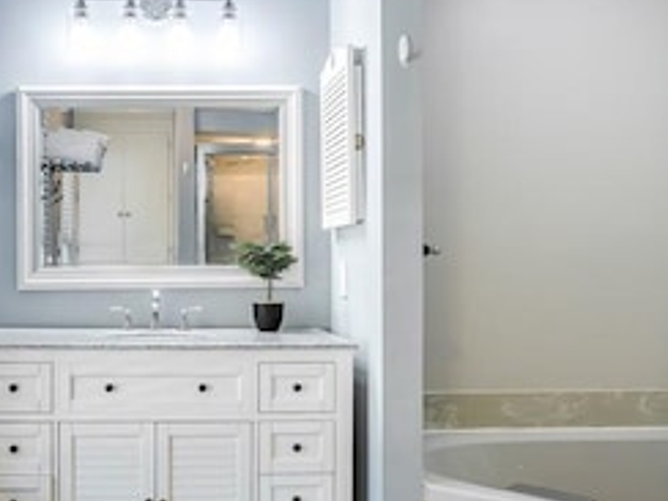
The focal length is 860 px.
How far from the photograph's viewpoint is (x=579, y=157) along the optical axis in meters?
3.37

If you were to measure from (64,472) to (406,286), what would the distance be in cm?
117

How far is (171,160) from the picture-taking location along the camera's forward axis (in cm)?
312

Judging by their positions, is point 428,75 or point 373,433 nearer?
point 373,433

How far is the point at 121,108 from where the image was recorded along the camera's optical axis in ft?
10.1

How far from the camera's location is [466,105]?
329 centimetres

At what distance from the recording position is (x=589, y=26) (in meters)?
3.39

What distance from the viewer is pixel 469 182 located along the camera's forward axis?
3279 mm

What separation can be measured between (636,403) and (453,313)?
75cm

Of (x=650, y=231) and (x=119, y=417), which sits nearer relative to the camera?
(x=119, y=417)

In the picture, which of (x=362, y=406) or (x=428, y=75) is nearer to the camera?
(x=362, y=406)

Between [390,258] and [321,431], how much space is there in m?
0.58

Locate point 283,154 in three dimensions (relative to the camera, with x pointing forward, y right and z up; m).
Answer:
(3.20, -0.20, 0.35)

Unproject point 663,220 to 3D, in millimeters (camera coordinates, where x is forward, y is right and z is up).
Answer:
(3434, 1167, 103)

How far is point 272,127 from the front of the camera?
3.21 meters

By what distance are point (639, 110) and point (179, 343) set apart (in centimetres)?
193

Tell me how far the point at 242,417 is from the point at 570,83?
175 centimetres

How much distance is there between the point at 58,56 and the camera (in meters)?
3.03

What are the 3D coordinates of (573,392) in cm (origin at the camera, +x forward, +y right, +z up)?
(335, 84, -53)

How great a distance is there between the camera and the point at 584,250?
337cm

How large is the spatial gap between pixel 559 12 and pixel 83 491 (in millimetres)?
2394
